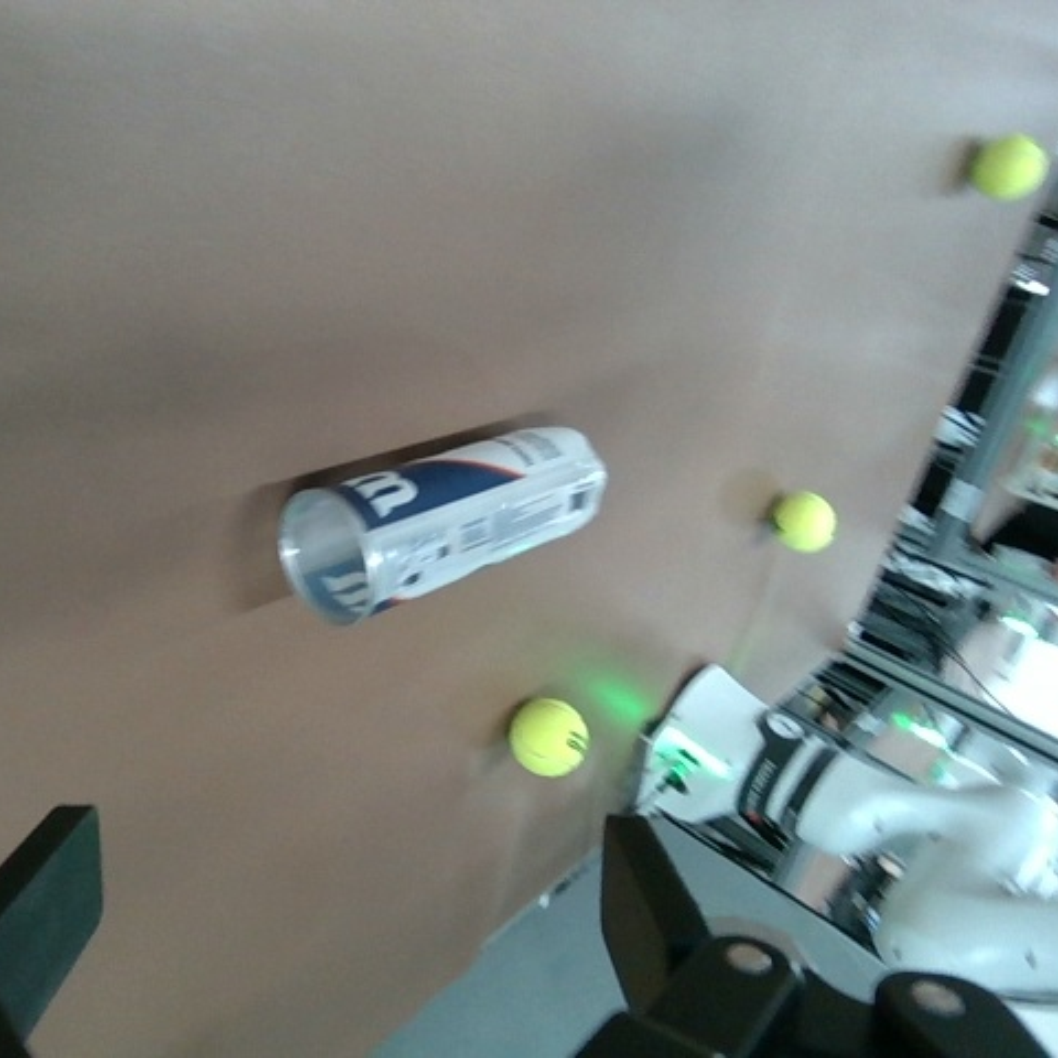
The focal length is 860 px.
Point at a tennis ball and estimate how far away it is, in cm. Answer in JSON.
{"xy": [1008, 166], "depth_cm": 94.8}
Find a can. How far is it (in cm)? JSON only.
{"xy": [386, 538], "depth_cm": 43.0}
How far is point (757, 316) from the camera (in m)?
0.765
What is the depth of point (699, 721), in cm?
102.7
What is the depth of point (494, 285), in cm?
50.7
